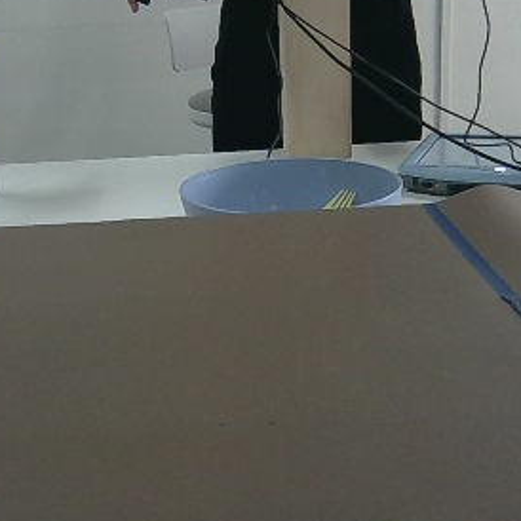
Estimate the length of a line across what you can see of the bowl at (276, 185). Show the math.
Physical size ≈ 19.7 cm
Edges: (181, 190), (399, 178)
Size in the image = √((399 - 181)² + (190 - 178)²) = 218 px
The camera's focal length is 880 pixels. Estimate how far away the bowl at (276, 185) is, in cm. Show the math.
Distance = focal length · physical size / size in the image = 880 · 19.7 / 218 = 79.5 cm
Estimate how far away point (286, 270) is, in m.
0.561
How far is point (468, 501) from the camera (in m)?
0.325
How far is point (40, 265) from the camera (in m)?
0.598
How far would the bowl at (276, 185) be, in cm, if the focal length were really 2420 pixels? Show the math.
Distance = focal length · physical size / size in the image = 2420 · 19.7 / 218 = 218.7 cm
